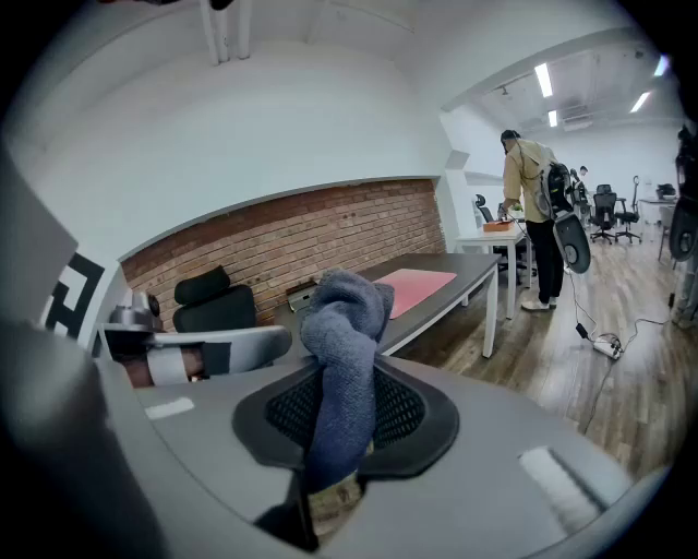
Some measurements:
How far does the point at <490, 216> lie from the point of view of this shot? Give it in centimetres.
Depth: 184.2 cm.
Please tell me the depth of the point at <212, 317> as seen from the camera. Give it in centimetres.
Maybe 76.9 cm.
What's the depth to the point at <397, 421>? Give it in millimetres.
It's about 67 mm away.
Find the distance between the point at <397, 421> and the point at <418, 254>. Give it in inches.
Looks like 53.2 in.
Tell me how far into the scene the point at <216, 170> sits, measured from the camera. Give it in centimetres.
Depth: 70.2 cm.
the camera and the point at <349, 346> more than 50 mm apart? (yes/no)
Yes.
